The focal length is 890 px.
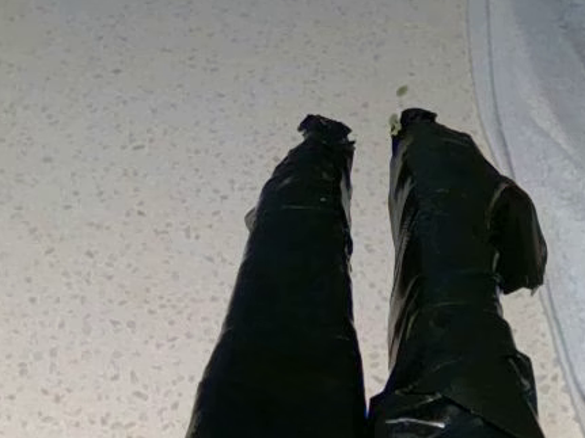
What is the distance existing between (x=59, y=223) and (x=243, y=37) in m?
0.158

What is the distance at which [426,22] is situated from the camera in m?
0.507

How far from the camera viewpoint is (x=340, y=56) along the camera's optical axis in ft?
1.586

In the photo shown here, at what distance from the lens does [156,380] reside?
348 millimetres

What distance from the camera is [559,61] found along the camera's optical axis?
1.563ft

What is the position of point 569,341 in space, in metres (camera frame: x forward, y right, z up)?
(0.367, 0.112, -0.050)

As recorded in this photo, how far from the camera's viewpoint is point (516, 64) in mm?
477

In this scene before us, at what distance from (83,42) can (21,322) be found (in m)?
0.179

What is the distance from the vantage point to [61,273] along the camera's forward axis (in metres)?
0.378

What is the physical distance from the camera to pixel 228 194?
41.3 centimetres

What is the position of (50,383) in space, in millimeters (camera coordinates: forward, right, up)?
(345, -95, -65)

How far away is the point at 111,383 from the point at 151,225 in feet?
0.264

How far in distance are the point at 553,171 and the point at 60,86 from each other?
24.7 cm

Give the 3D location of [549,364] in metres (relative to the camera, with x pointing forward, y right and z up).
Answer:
(0.360, 0.102, -0.058)

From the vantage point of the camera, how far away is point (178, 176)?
41.9 cm

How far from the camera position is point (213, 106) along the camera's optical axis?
17.78 inches

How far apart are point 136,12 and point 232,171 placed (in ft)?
0.440
